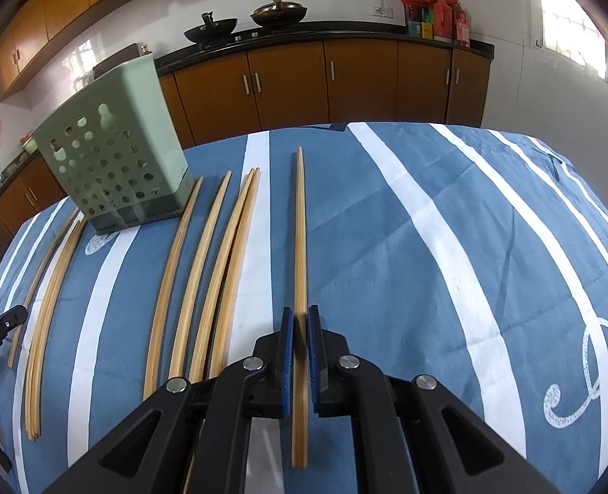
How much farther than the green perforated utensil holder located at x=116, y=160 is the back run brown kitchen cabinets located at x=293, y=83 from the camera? 91.2 cm
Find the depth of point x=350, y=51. 95.4 cm
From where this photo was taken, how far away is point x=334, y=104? 117.8 cm
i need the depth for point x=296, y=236 16.6 cm
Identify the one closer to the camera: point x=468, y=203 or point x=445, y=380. Point x=445, y=380
